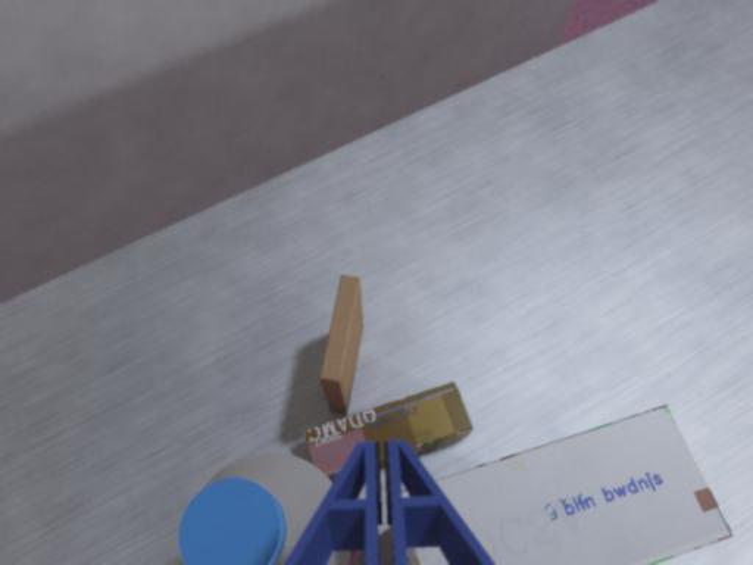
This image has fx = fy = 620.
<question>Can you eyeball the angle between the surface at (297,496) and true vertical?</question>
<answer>25°.</answer>
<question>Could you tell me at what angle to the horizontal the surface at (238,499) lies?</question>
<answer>0°.</answer>
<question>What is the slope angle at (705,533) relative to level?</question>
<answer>0°.</answer>
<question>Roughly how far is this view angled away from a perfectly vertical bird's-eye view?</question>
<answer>24°.</answer>
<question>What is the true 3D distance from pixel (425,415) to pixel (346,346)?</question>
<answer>7 cm.</answer>
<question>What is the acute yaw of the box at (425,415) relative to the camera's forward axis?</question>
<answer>73°.</answer>
